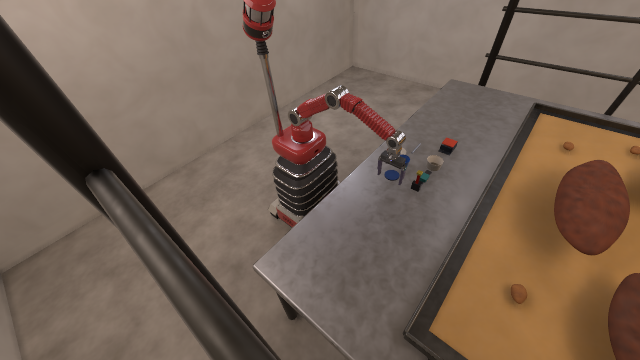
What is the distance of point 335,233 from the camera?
1.391m

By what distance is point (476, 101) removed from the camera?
87.36 inches

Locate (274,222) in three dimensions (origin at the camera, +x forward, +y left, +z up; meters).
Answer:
(2.407, 0.421, -0.393)

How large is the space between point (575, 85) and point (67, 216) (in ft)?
17.897

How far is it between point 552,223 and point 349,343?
3.887 feet

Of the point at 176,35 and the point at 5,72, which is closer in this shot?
the point at 5,72

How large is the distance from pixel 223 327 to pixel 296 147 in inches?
64.61

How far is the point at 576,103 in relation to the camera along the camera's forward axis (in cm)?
303.6

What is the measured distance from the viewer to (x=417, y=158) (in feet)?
5.787

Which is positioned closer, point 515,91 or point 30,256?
point 30,256

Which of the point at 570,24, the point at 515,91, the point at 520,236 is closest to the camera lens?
the point at 520,236

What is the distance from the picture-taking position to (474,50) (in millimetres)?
3398

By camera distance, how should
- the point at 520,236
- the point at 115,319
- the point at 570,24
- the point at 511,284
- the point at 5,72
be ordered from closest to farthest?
the point at 5,72 → the point at 511,284 → the point at 520,236 → the point at 115,319 → the point at 570,24

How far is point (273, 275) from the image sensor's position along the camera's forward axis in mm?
1249

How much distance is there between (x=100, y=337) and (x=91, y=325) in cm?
14.0

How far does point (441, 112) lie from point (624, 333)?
65.13 inches

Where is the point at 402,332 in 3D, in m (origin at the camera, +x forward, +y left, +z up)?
(1.044, -0.331, -0.612)

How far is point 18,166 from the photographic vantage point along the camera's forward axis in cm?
202.4

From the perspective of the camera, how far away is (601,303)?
105.2 cm

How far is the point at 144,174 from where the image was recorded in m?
2.779

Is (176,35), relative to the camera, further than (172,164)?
No

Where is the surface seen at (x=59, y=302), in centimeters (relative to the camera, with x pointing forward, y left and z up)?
(201.1, 201.4, -94.7)

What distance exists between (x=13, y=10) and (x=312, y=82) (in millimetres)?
3129
